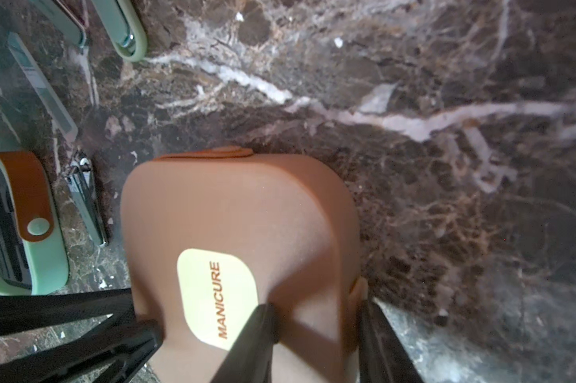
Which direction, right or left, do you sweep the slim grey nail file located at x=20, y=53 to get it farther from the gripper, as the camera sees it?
left

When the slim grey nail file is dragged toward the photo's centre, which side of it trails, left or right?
left

